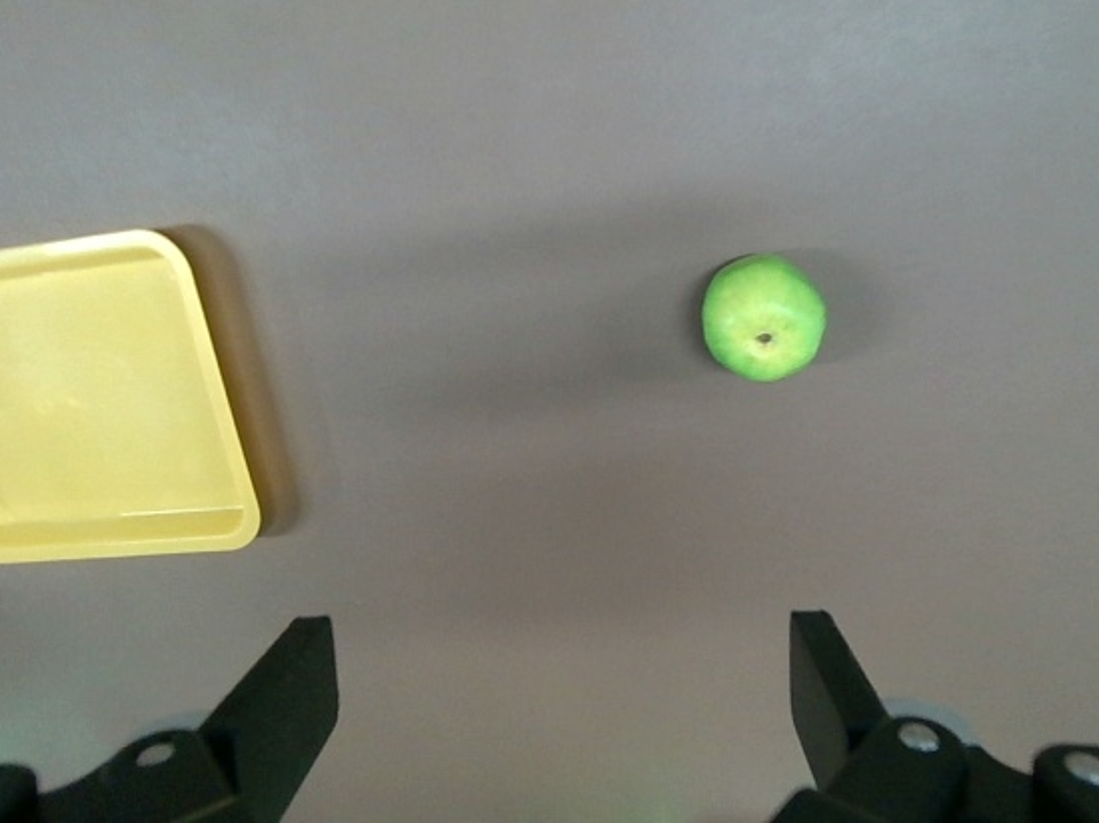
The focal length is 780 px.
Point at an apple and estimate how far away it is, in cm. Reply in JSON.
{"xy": [762, 308], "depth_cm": 46.6}
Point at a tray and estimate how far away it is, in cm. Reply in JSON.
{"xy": [104, 444], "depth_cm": 64.6}
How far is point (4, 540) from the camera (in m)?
0.671
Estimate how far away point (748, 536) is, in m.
0.580
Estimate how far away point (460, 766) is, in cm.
68.7
